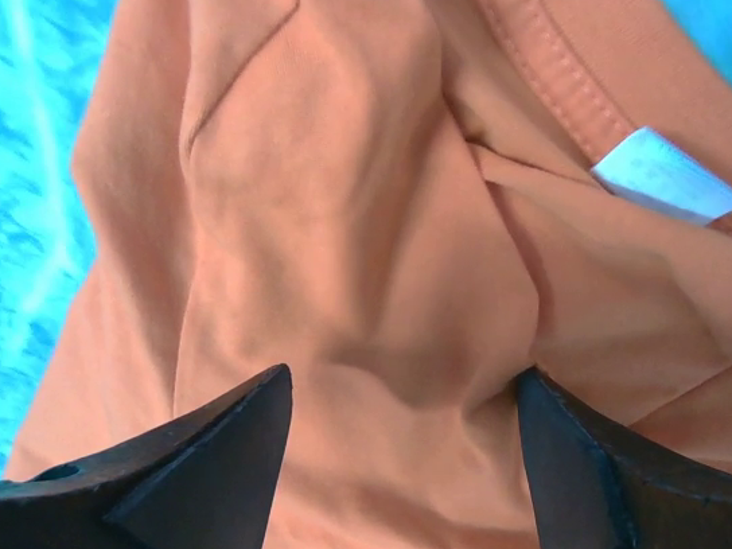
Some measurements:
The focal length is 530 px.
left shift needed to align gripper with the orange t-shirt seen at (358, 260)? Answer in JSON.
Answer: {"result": true}
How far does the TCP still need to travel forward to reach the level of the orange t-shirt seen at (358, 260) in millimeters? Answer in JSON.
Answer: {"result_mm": 18}
